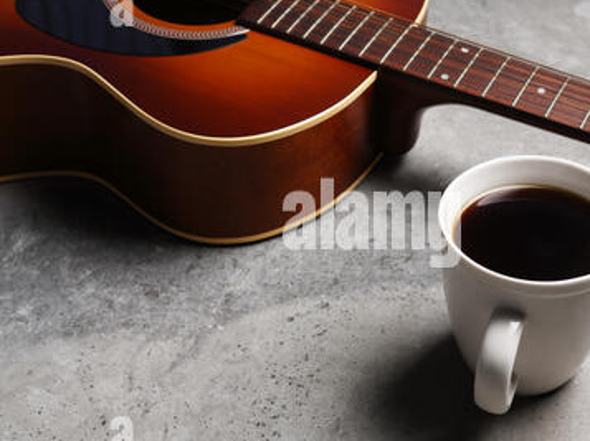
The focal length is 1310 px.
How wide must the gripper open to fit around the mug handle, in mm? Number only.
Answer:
16
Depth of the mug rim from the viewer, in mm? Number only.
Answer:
581
